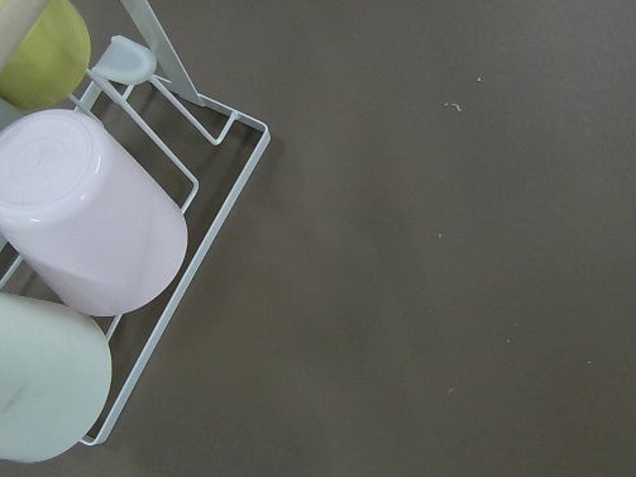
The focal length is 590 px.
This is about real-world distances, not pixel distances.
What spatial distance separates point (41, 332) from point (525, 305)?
27.2 centimetres

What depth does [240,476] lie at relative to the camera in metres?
0.349

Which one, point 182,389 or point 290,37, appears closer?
point 182,389

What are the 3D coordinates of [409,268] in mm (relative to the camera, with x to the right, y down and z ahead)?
(58, 19, 376)

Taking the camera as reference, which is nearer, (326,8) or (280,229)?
(280,229)

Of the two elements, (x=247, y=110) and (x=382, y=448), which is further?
(x=247, y=110)

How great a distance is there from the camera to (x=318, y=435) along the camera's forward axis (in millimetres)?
353

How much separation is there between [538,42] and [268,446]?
32.4 cm

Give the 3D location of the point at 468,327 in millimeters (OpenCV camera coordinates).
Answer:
(92, 54, 365)

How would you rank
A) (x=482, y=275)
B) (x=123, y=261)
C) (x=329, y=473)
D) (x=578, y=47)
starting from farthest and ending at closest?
1. (x=578, y=47)
2. (x=482, y=275)
3. (x=329, y=473)
4. (x=123, y=261)

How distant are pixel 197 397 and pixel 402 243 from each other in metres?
0.161

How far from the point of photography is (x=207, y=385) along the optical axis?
0.364m

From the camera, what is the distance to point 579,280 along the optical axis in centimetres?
36.9

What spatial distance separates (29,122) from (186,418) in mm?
202

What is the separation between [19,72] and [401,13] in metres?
0.261

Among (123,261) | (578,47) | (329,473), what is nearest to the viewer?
(123,261)

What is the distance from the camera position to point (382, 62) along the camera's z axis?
1.358 feet

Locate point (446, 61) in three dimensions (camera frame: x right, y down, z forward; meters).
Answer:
(0.090, -0.124, 0.412)

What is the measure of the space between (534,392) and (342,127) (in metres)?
0.208

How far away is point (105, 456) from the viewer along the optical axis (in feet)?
1.168

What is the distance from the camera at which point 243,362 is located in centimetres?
36.6

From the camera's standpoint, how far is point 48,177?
22.7 cm

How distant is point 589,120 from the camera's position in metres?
0.395
